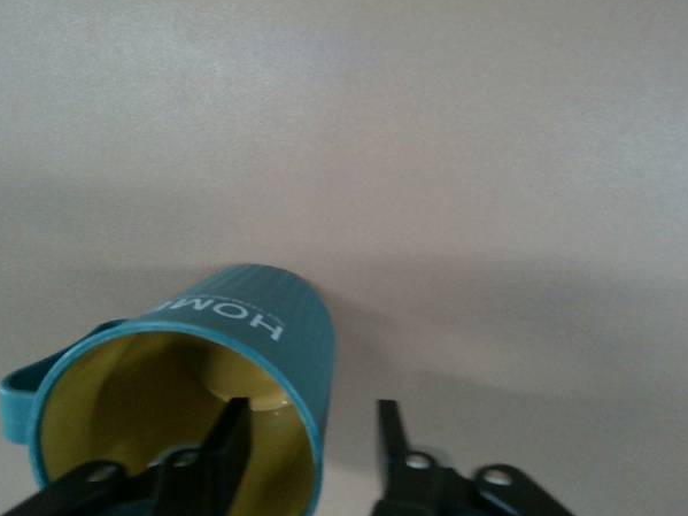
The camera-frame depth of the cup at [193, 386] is 21.5 centimetres.
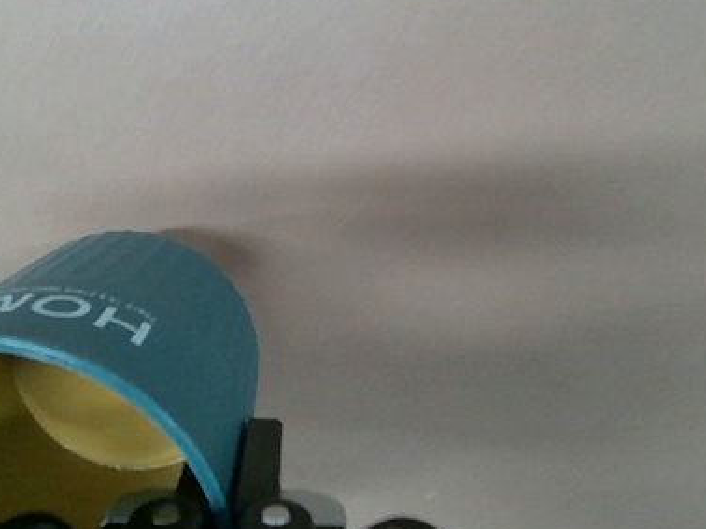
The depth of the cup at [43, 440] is 20.3 centimetres.
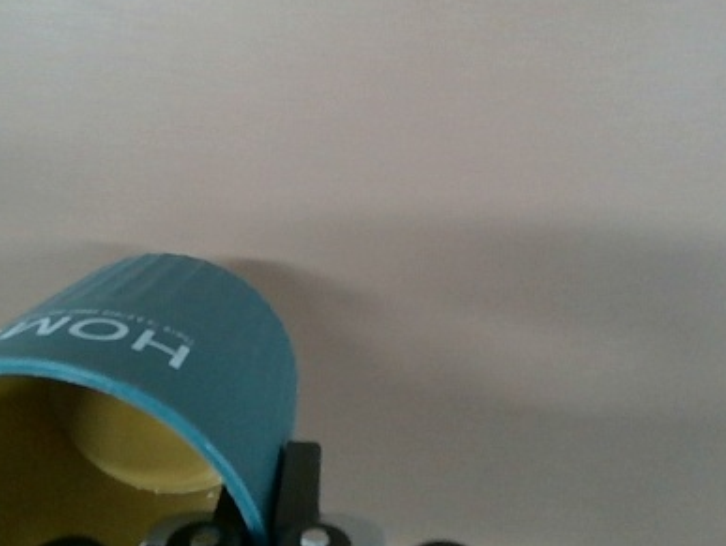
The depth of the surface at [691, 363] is 25.8 centimetres.
